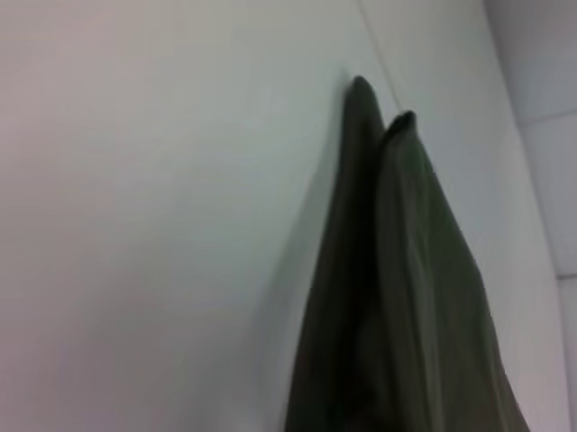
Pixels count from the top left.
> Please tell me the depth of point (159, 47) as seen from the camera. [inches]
6.3
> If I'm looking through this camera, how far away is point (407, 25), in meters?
0.423
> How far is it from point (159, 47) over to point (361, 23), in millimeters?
197
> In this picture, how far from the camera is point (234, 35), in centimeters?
20.0
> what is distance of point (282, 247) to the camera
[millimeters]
202
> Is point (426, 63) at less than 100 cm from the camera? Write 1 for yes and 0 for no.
1
